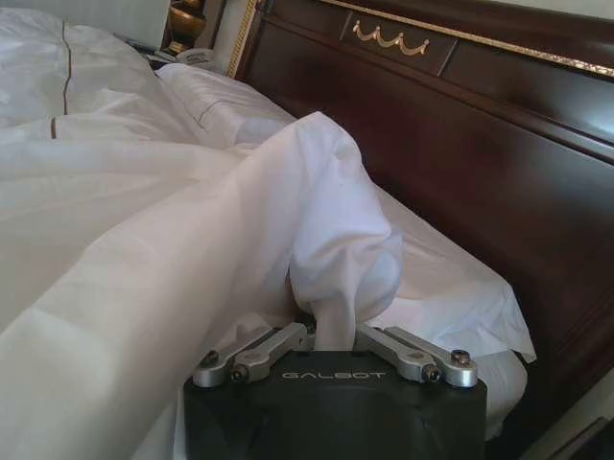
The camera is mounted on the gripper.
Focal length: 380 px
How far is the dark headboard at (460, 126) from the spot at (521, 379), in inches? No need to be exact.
24 inches
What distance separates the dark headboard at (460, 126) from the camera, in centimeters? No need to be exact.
97 centimeters
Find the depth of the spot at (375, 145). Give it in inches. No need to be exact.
47 inches
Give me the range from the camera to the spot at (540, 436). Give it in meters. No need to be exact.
0.79 meters
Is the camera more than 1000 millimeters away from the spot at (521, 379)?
no
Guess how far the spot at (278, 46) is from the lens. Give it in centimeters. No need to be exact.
168 centimeters
